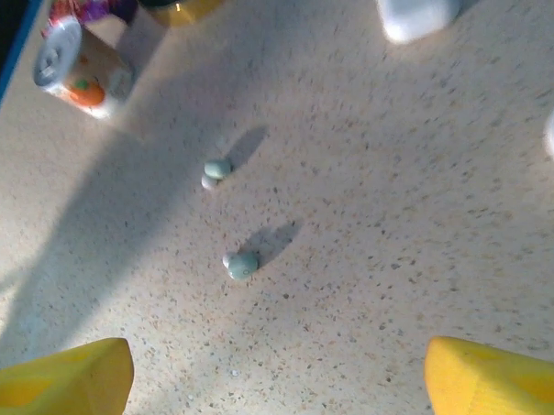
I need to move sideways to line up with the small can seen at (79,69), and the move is 0.18 metres to the left.
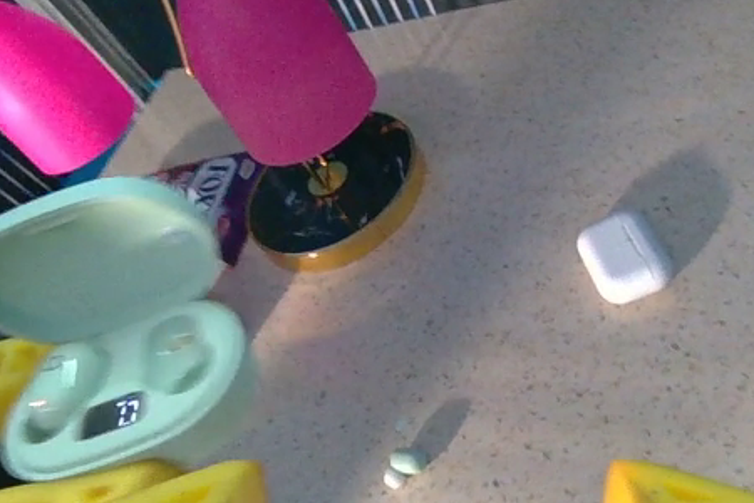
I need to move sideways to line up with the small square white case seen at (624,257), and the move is 0.11 metres to the right.
